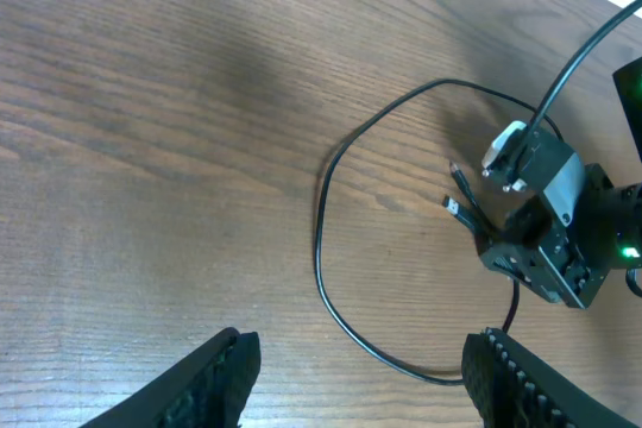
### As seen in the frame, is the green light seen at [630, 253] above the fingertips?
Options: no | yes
yes

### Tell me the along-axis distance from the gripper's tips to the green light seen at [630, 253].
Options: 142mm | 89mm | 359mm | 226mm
142mm

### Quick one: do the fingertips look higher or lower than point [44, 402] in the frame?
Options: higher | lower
higher

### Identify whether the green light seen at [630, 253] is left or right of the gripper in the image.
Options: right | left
right

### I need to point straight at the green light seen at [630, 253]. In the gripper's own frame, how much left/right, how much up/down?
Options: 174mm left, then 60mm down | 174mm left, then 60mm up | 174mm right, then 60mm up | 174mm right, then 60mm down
174mm right, then 60mm down

